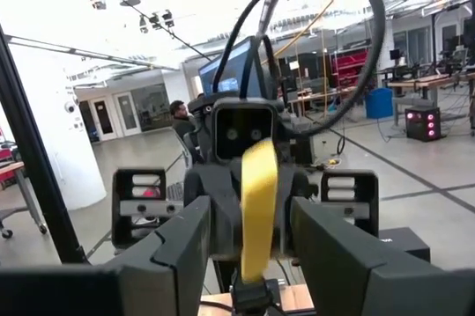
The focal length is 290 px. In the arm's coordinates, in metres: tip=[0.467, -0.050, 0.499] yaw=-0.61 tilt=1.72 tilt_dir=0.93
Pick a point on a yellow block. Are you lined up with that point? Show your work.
Yellow block: pixel (260, 170)
Going straight down, the gripper lands at: (251, 208)
Error right in the image ≈ 0.007 m
Error up in the image ≈ 0.005 m
Image right, in the arm's axes = (cos(yaw), sin(yaw)) = (cos(-0.61), sin(-0.61)) = (0.820, -0.573)
Image up, in the arm's axes = (-sin(yaw), cos(yaw)) = (0.573, 0.820)
Move = error right · image right + error up · image up = 0.007 · (0.820, -0.573) + 0.005 · (0.573, 0.820) = (0.009, 0.000) m
New position = tip + move = (0.467, -0.050) + (0.009, 0.000) = (0.476, -0.050) m
Distance to move = √(0.009² + 0.000²) = 0.009 m
Lined up (within 0.02 m)? 0.009 < 0.02, so yes
